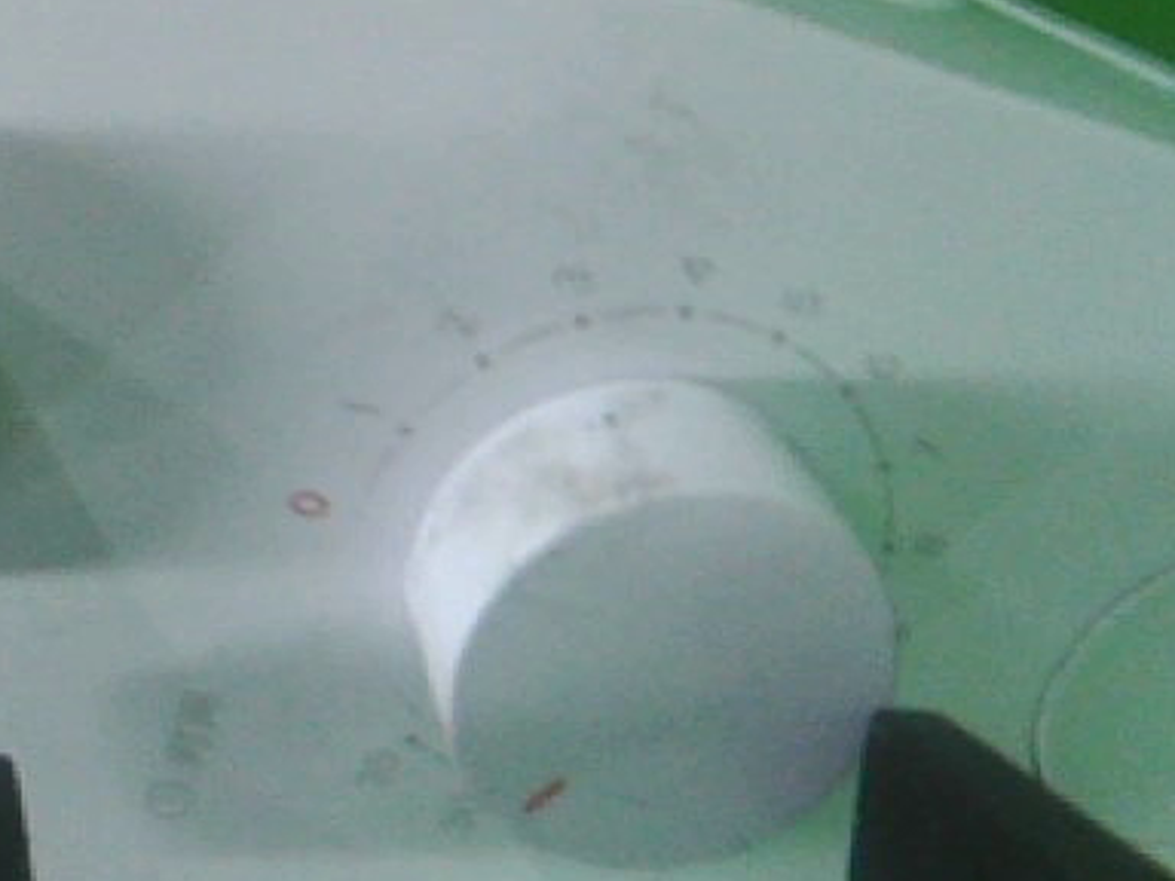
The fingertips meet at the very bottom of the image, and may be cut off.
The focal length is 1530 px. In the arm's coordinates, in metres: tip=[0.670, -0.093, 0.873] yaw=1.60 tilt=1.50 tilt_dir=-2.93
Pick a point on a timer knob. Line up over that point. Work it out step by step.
Timer knob: at (650, 625)
Where the gripper would land: (407, 841)
Gap right in the picture ≈ 0.024 m
Gap up in the picture ≈ 0.003 m
Picture right, in the arm's axes = (cos(yaw), sin(yaw)) = (cos(1.60), sin(1.60)) = (-0.029, 1.000)
Picture up, in the arm's axes = (-sin(yaw), cos(yaw)) = (-1.000, -0.029)
Move = gap right × picture right + gap up × picture up = 0.024 × (-0.029, 1.000) + 0.003 × (-1.000, -0.029) = (-0.004, 0.024) m
Goal = tip + move = (0.670, -0.093) + (-0.004, 0.024) = (0.666, -0.069) m
Length of the move = √((-0.004)² + 0.024²) = 0.024 m
Lined up to begin with (within 0.02 m)? 0.024 ≥ 0.02, so no
